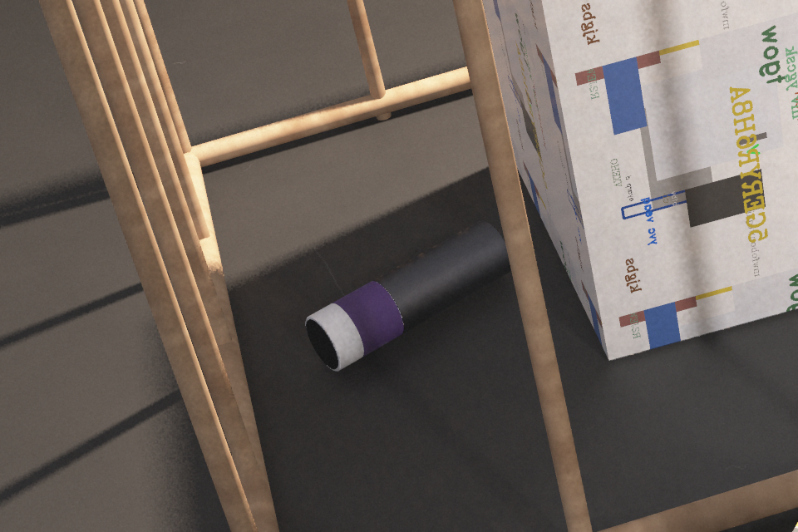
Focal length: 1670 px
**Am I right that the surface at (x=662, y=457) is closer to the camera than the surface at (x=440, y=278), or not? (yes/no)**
Yes

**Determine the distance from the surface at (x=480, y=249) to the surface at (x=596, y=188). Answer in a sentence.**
Measured in 3D, the distance from the surface at (x=480, y=249) to the surface at (x=596, y=188) is 2 in.

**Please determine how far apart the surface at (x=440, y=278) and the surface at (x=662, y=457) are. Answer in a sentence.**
The surface at (x=440, y=278) and the surface at (x=662, y=457) sit about 3 in from each other.

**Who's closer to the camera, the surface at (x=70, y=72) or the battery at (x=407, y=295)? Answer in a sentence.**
When the surface at (x=70, y=72) and the battery at (x=407, y=295) are compared by distance to the camera, the closer is the surface at (x=70, y=72).

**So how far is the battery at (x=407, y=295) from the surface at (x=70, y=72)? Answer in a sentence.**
The battery at (x=407, y=295) and the surface at (x=70, y=72) sit about 6 in from each other.

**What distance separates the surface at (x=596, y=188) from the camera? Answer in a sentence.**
In this image, the depth of the surface at (x=596, y=188) is roughly 13 in.

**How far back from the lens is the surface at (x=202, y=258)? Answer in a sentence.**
Seen from the camera, the surface at (x=202, y=258) lies at a depth of 15 in.

